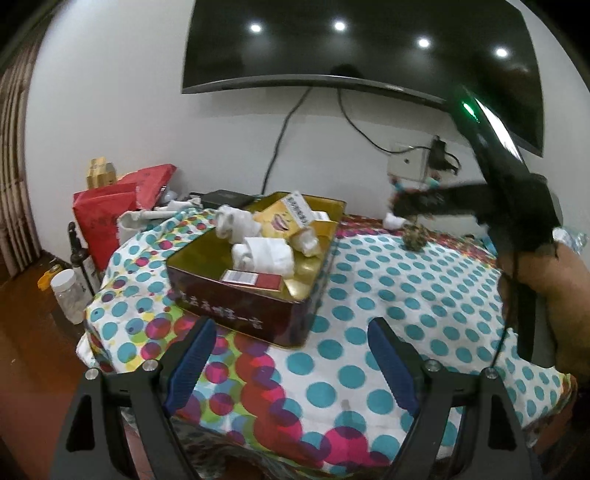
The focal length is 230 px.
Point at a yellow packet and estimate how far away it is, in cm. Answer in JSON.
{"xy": [290, 214], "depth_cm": 31.4}
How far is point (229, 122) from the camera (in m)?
0.51
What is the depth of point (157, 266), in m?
0.30
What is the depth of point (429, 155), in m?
0.44
